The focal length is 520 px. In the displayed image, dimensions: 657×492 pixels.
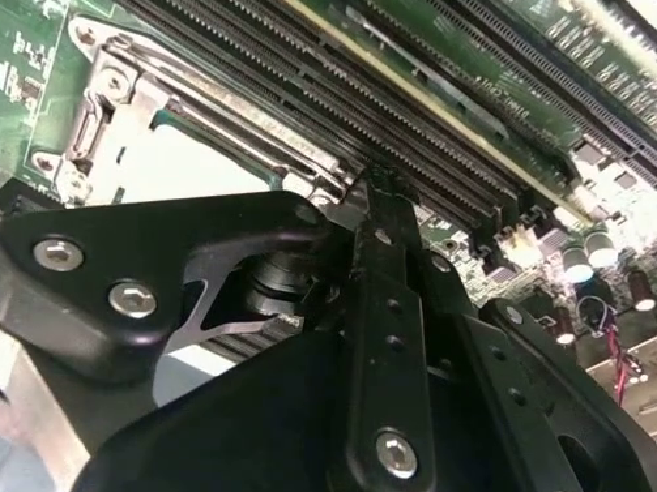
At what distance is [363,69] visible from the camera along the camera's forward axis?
0.132m

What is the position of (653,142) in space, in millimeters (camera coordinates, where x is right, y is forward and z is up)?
(82, 127, 26)

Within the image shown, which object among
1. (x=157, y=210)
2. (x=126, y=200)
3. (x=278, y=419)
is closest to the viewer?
(x=278, y=419)

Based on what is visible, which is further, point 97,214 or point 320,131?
point 320,131

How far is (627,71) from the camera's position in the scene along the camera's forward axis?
12.3cm

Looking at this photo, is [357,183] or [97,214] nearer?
[97,214]

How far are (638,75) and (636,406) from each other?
0.115 meters

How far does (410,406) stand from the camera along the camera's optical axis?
7.1 cm

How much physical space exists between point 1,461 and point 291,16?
0.573 ft

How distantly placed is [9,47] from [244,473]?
0.480 feet

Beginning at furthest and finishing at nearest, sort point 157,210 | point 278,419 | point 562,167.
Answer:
point 562,167 > point 157,210 > point 278,419

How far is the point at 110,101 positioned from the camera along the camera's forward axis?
0.487 ft

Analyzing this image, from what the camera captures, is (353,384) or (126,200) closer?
(353,384)

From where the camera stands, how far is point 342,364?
7.9 cm

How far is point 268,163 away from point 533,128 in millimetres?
77

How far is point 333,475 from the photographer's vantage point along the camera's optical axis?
0.062 meters

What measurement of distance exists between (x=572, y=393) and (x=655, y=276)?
0.309 feet

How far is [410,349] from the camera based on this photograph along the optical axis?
0.082 metres

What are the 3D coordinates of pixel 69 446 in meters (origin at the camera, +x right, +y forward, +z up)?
(-0.032, 0.065, -0.025)

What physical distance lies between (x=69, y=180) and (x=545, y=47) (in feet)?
0.490

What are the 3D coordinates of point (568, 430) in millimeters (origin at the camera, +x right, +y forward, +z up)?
(44, 94, -34)

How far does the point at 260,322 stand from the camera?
0.107 meters

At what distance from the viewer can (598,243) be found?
0.509 feet
